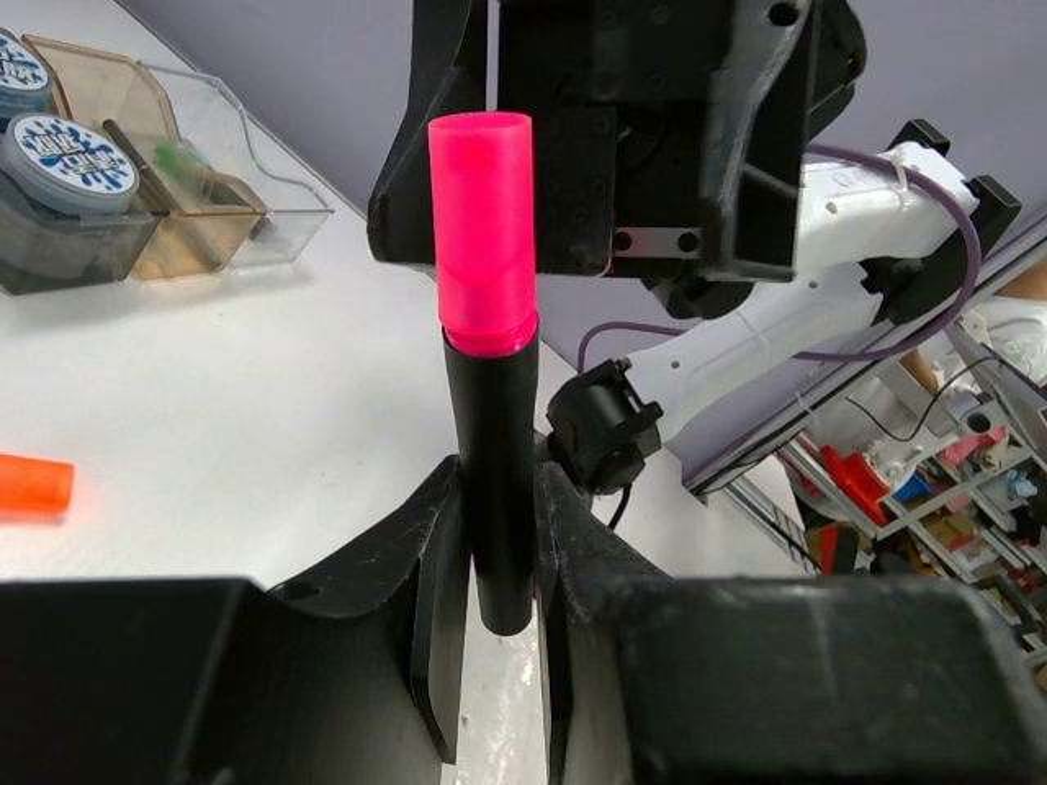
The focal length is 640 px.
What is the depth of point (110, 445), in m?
0.34
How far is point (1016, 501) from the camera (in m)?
3.69
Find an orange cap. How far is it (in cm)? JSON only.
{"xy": [35, 486], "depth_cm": 29.3}
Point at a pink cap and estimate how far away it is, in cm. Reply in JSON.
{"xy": [481, 159], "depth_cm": 9.2}
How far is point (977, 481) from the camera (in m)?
3.74
